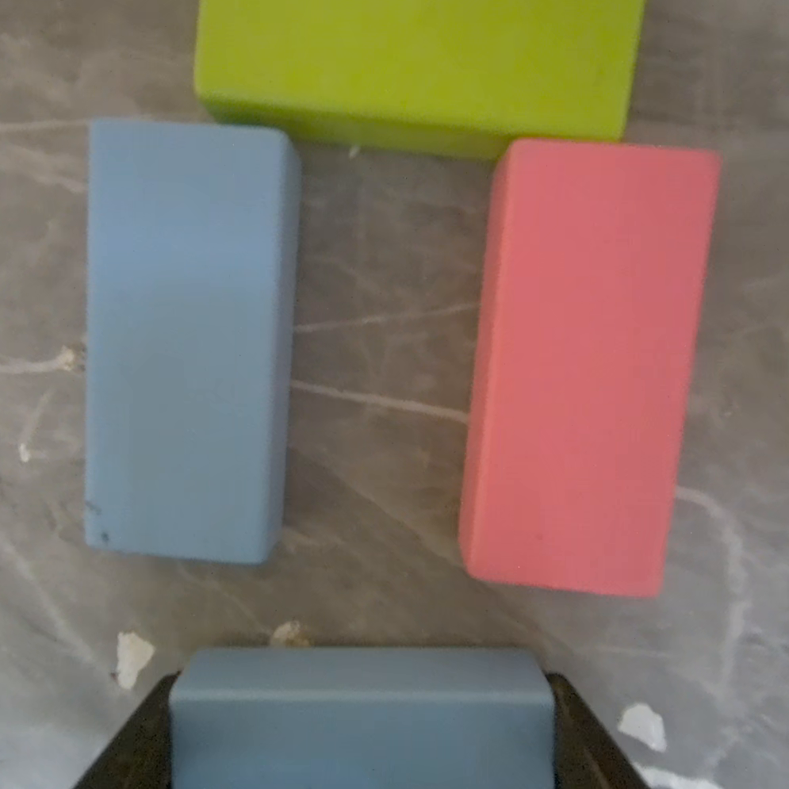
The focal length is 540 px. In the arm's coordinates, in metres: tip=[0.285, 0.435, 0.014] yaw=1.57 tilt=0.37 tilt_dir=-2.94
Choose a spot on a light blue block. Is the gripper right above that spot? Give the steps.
Light blue block: at (358, 760)
Going straight down, the gripper lands at: (355, 706)
Gap right in the picture ≈ 0.001 m
Gap up in the picture ≈ 0.003 m
Picture right, in the arm's axes = (cos(yaw), sin(yaw)) = (cos(1.57), sin(1.57)) = (0.001, 1.000)
Picture up, in the arm's axes = (-sin(yaw), cos(yaw)) = (-1.000, 0.001)
Move = gap right × picture right + gap up × picture up = 0.001 × (0.001, 1.000) + 0.003 × (-1.000, 0.001) = (-0.003, 0.001) m
Target = tip + move = (0.285, 0.435) + (-0.003, 0.001) = (0.282, 0.436) m
Length of the move = √((-0.003)² + 0.001²) = 0.003 m
Lined up (within 0.02 m)? 0.003 < 0.02, so yes
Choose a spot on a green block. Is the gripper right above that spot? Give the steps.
Green block: at (423, 30)
Going straight down, the gripper lands at: (355, 706)
Gap right in the picture ≈ 0.009 m
Gap up in the picture ≈ 0.099 m
Picture right, in the arm's axes = (cos(yaw), sin(yaw)) = (cos(1.57), sin(1.57)) = (0.001, 1.000)
Picture up, in the arm's axes = (-sin(yaw), cos(yaw)) = (-1.000, 0.001)
Move = gap right × picture right + gap up × picture up = 0.009 × (0.001, 1.000) + 0.099 × (-1.000, 0.001) = (-0.099, 0.009) m
Target = tip + move = (0.285, 0.435) + (-0.099, 0.009) = (0.186, 0.444) m
Length of the move = √((-0.099)² + 0.009²) = 0.099 m
Lined up (within 0.02 m)? 0.099 ≥ 0.02, so no
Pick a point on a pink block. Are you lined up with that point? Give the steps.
Pink block: at (592, 368)
Going straight down, the gripper lands at: (355, 706)
Gap right in the picture ≈ 0.033 m
Gap up in the picture ≈ 0.057 m
Picture right, in the arm's axes = (cos(yaw), sin(yaw)) = (cos(1.57), sin(1.57)) = (0.001, 1.000)
Picture up, in the arm's axes = (-sin(yaw), cos(yaw)) = (-1.000, 0.001)
Move = gap right × picture right + gap up × picture up = 0.033 × (0.001, 1.000) + 0.057 × (-1.000, 0.001) = (-0.057, 0.033) m
Target = tip + move = (0.285, 0.435) + (-0.057, 0.033) = (0.228, 0.468) m
Length of the move = √((-0.057)² + 0.033²) = 0.066 m
Lined up (within 0.02 m)? 0.066 ≥ 0.02, so no
